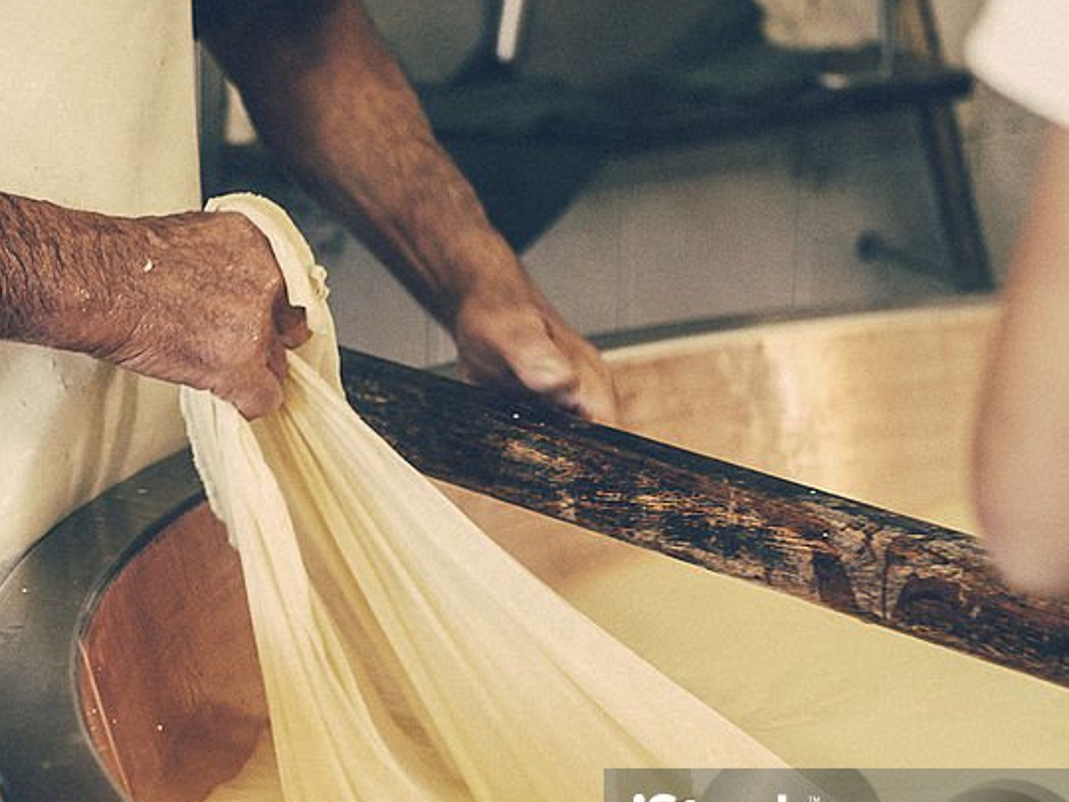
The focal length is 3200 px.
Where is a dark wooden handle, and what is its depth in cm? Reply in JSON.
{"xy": [806, 547], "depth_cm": 148.7}
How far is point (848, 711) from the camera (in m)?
1.777
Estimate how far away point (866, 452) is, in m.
2.028
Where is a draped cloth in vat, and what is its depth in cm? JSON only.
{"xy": [408, 622], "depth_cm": 157.0}
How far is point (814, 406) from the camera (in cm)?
200.0
